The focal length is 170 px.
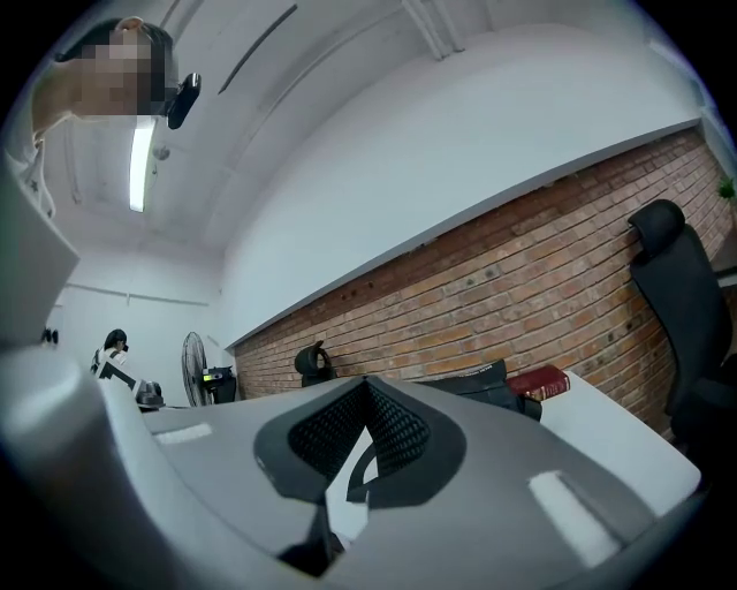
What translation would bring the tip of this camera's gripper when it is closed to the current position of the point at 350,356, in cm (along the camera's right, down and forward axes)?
(-9.1, 30.1, 81.7)

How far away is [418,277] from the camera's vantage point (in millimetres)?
769

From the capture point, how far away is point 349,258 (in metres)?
0.82

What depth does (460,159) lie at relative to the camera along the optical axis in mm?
557

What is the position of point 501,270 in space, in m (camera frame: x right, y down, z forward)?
(0.515, -0.087, 0.575)

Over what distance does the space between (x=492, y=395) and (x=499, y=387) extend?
22 millimetres

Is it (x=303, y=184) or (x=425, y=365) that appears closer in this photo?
(x=425, y=365)

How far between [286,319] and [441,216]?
4.266ft

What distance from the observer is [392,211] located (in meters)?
0.71

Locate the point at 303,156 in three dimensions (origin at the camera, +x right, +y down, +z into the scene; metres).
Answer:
(-0.581, -1.223, 1.269)

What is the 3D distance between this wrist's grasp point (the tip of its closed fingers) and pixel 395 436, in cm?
4.4

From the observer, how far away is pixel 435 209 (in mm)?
606

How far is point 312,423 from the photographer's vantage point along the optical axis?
6.4cm

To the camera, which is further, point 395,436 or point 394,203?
point 394,203

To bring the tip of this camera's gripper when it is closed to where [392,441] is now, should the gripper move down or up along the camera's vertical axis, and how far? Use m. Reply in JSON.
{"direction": "down", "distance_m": 0.027}

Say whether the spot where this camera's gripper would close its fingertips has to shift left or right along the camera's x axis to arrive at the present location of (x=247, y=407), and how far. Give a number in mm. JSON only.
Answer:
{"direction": "left", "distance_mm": 47}

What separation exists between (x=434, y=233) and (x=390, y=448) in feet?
2.37

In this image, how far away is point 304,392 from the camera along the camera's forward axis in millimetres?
83

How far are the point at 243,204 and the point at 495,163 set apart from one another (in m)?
2.52

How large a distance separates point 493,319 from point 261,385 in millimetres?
2021

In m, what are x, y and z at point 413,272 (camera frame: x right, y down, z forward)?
(0.210, -0.093, 0.782)

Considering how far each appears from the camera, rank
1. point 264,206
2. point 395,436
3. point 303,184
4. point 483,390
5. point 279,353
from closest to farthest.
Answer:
point 395,436 → point 483,390 → point 303,184 → point 279,353 → point 264,206

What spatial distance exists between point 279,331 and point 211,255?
2.32 meters

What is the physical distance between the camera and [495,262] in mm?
589

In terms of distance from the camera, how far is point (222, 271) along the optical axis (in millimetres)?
2408

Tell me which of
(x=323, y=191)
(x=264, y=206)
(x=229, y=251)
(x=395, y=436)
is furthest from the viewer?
(x=229, y=251)

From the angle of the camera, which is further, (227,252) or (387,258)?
(227,252)
